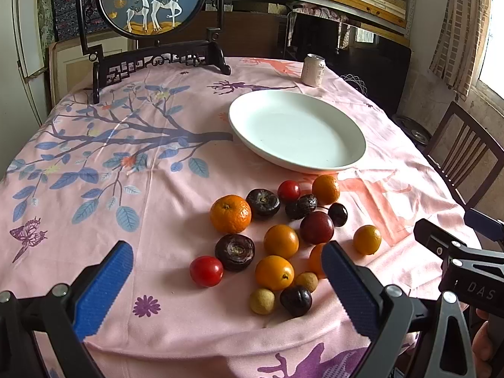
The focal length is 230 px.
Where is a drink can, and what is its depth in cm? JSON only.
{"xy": [314, 65], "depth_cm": 56.8}
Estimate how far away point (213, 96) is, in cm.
48.6
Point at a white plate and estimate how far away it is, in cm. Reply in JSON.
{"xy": [297, 131], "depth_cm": 41.0}
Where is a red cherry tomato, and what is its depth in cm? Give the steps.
Pixel: (206, 269)
Endpoints: (189, 271), (223, 271)
Size in pixels = 223 - 189 = 34 px
True size: about 3.1 cm
Distance = focal length * true size / size in pixels = 230 * 3.1 / 34 = 21.0 cm
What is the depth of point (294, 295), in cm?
18.0
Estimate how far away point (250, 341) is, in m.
0.143
